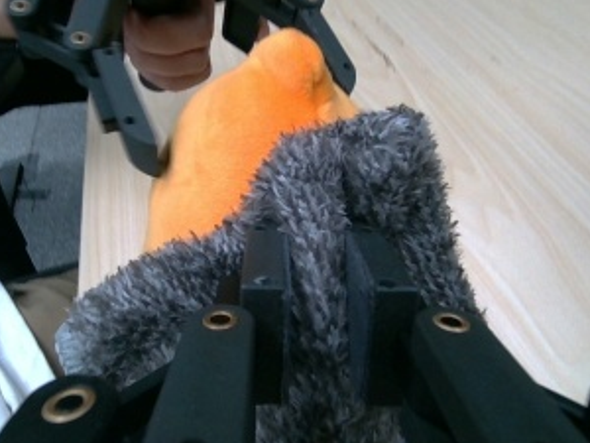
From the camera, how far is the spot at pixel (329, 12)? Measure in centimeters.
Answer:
44.4 centimeters
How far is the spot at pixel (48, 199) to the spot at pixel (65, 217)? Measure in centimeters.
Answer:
11.4 centimeters
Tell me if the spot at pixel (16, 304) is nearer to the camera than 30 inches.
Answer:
yes
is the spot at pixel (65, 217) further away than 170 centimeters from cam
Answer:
no
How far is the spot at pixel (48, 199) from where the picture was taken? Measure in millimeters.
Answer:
1263 millimeters
